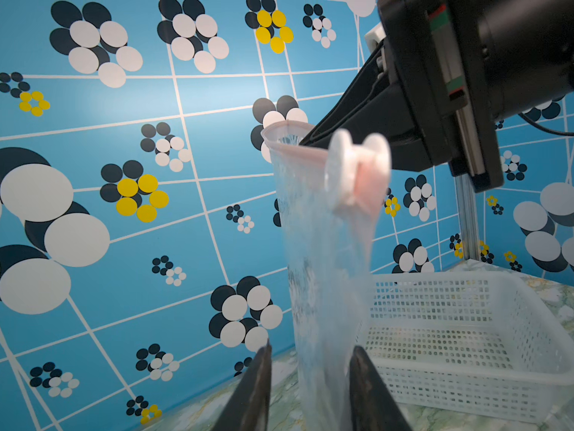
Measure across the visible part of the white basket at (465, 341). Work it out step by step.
Actual span ~ 26.3 cm
Opposite edges: (462, 411), (484, 272)
Span in the image = sqrt((484 - 462)**2 + (411 - 272)**2) = 141 px
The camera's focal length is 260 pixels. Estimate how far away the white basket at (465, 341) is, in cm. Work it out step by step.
Distance = focal length * actual span / span in the image = 260 * 26.3 / 141 = 48.5 cm
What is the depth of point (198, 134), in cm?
53.1
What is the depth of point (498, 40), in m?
0.095
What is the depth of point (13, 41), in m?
0.408
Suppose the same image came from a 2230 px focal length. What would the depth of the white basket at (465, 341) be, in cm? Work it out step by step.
Distance = focal length * actual span / span in the image = 2230 * 26.3 / 141 = 416.0 cm
